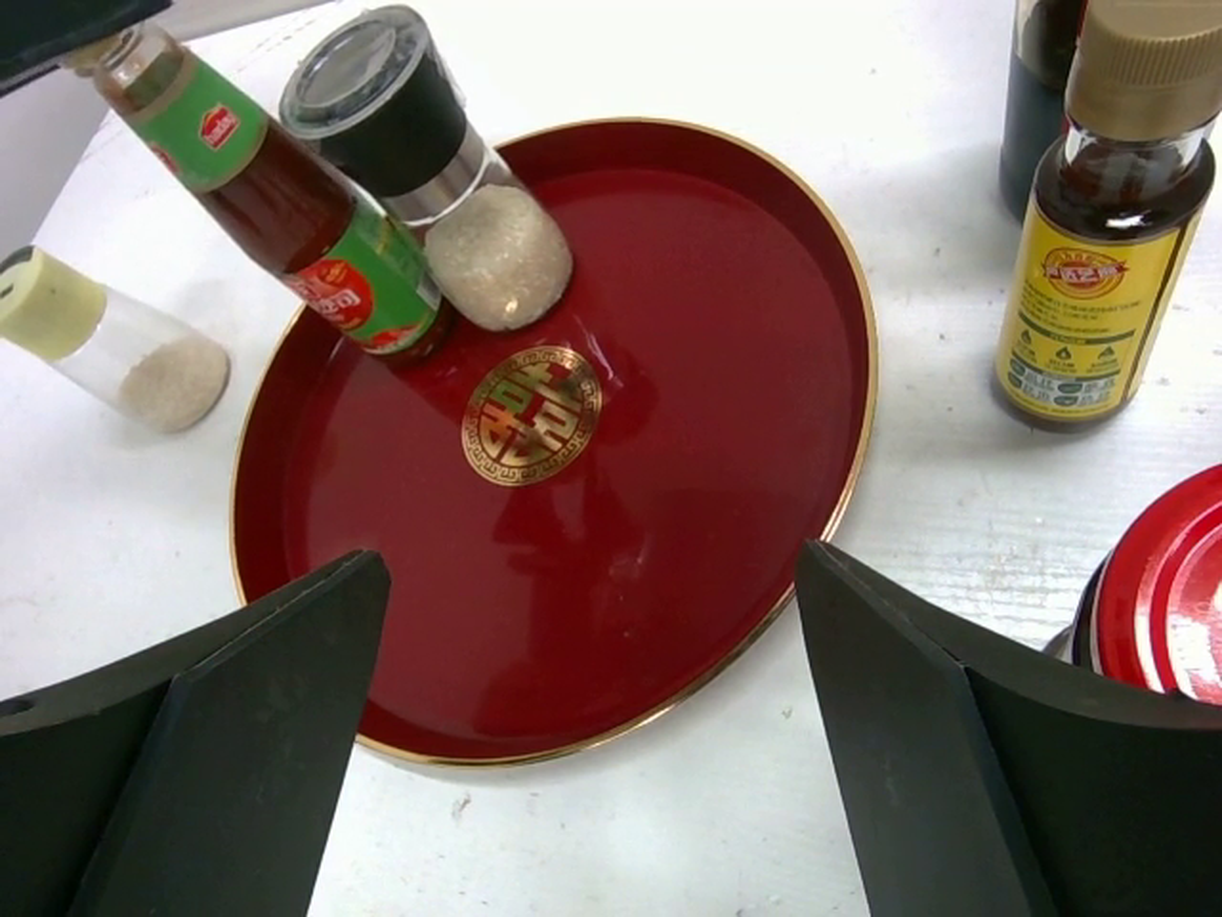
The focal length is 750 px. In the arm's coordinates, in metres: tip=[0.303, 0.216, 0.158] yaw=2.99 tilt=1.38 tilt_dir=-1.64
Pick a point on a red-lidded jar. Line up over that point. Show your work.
Red-lidded jar: pixel (1148, 629)
Where the gripper would land: (749, 690)
Offset right in the image ≈ 0.091 m
Offset up in the image ≈ -0.024 m (as if seen from straight overhead; perspective puts the point's pixel above the landing spot)
Image right, in the arm's axes = (cos(yaw), sin(yaw)) = (cos(2.99), sin(2.99)) = (-0.989, 0.151)
Image up, in the arm's axes = (-sin(yaw), cos(yaw)) = (-0.151, -0.989)
Move = offset right * image right + offset up * image up = 0.091 * (-0.989, 0.151) + (-0.024) * (-0.151, -0.989) = (-0.086, 0.037) m
Goal = tip + move = (0.303, 0.216) + (-0.086, 0.037) = (0.217, 0.253) m
Distance to move = sqrt((-0.086)^2 + 0.037^2) = 0.094 m
Lined up before moving (within 0.02 m)? 0.094 >= 0.02, so no
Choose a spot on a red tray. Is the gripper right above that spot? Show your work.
Red tray: pixel (587, 491)
Where the gripper would land: (749, 690)
Offset right in the image ≈ -0.058 m
Offset up in the image ≈ 0.084 m
Image right, in the arm's axes = (cos(yaw), sin(yaw)) = (cos(2.99), sin(2.99)) = (-0.989, 0.151)
Image up, in the arm's axes = (-sin(yaw), cos(yaw)) = (-0.151, -0.989)
Move = offset right * image right + offset up * image up = -0.058 * (-0.989, 0.151) + 0.084 * (-0.151, -0.989) = (0.045, -0.092) m
Goal = tip + move = (0.303, 0.216) + (0.045, -0.092) = (0.348, 0.124) m
Distance to move = sqrt(0.045^2 + (-0.092)^2) = 0.102 m
Lined up (within 0.02 m)? 0.102 >= 0.02, so no
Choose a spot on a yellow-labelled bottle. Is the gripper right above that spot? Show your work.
Yellow-labelled bottle: pixel (1127, 180)
Where the gripper would land: (749, 690)
Offset right in the image ≈ 0.120 m
Offset up in the image ≈ 0.079 m
Image right, in the arm's axes = (cos(yaw), sin(yaw)) = (cos(2.99), sin(2.99)) = (-0.989, 0.151)
Image up, in the arm's axes = (-sin(yaw), cos(yaw)) = (-0.151, -0.989)
Move = offset right * image right + offset up * image up = 0.120 * (-0.989, 0.151) + 0.079 * (-0.151, -0.989) = (-0.131, -0.060) m
Goal = tip + move = (0.303, 0.216) + (-0.131, -0.060) = (0.172, 0.156) m
Distance to move = sqrt((-0.131)^2 + (-0.060)^2) = 0.144 m
Lined up (within 0.02 m)? 0.144 >= 0.02, so no
